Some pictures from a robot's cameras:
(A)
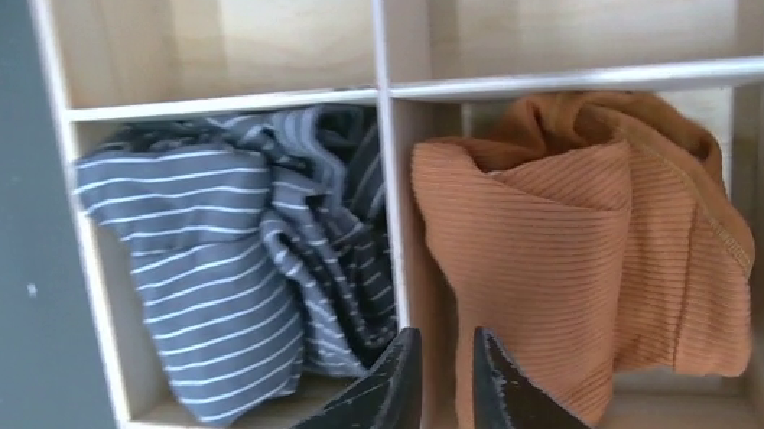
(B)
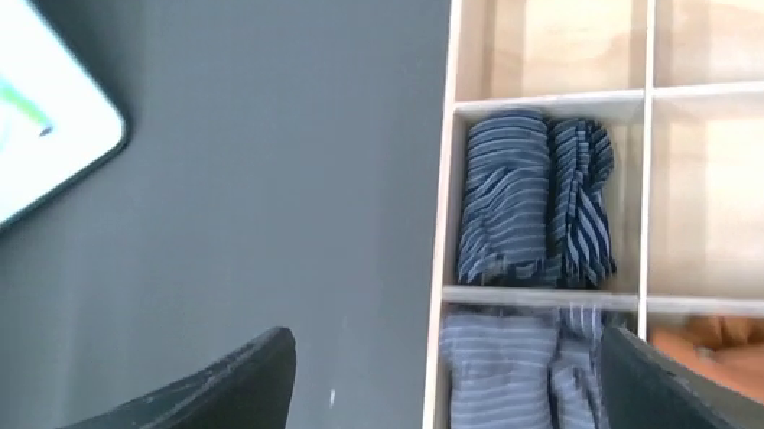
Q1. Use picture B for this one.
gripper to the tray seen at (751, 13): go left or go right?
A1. right

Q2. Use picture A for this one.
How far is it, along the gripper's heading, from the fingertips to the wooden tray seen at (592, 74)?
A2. around 48 mm

